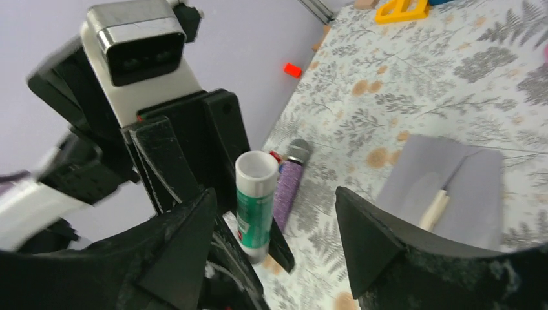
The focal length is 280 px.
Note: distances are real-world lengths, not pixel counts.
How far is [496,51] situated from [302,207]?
0.400 m

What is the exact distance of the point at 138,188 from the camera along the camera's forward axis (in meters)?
0.767

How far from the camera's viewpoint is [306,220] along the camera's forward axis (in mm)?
540

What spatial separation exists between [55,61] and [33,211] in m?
0.198

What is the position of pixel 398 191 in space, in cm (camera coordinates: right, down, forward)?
(18.2, 5.0, 41.6)

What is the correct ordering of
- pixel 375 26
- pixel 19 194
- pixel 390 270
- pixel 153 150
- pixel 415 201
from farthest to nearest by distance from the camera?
pixel 375 26, pixel 415 201, pixel 19 194, pixel 153 150, pixel 390 270

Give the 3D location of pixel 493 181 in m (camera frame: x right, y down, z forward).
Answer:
(0.257, 0.027, 0.327)

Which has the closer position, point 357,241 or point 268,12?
point 357,241

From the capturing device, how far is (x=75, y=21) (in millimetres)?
597

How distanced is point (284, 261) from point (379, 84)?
46.2 cm

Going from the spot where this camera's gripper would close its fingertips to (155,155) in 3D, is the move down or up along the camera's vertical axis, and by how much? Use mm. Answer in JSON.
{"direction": "up", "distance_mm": 20}

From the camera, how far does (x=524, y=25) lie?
375mm

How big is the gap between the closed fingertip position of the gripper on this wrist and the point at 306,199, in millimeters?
427

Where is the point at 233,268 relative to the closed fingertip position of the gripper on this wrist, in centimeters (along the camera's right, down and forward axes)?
(-2.6, 5.0, 2.2)

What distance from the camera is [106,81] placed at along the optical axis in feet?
0.532

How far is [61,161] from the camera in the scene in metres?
0.248

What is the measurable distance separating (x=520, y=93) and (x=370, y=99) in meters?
0.236

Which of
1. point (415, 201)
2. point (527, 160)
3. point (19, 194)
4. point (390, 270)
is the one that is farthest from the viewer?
point (415, 201)

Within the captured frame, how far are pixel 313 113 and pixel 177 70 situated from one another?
51.5 cm

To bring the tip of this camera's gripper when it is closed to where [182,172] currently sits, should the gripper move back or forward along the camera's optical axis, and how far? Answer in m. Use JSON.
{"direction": "forward", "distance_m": 0.020}

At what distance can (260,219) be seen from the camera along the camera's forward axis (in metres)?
0.147

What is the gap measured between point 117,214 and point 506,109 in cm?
86.3

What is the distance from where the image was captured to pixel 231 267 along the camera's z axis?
172 mm

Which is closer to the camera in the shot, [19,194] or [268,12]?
[19,194]

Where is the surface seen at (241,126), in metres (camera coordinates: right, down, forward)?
(-0.024, -0.022, 0.191)

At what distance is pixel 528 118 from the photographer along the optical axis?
32.6cm

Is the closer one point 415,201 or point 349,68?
point 415,201
